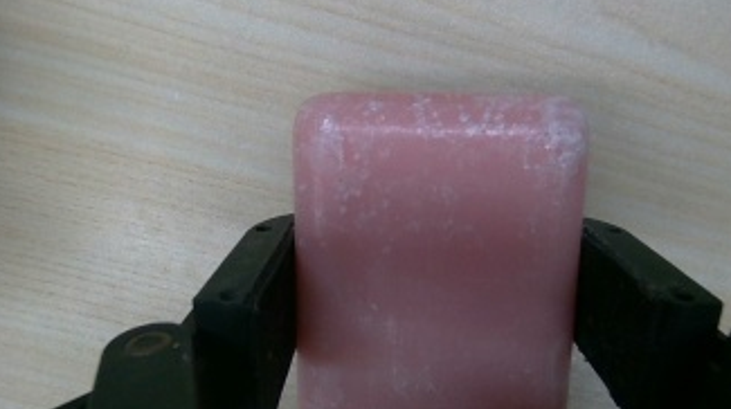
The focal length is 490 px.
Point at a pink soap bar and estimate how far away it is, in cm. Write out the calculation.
Pixel: (439, 176)
Edge pixels: (300, 291), (574, 291)
Apparent size = 574 − 300 = 274 px
Actual size ≈ 4.3 cm
Distance from the camera = focal length × actual size / apparent size = 490 × 4.3 / 274 = 7.7 cm
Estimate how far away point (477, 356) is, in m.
0.075
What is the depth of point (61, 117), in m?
0.117
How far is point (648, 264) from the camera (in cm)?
7.4
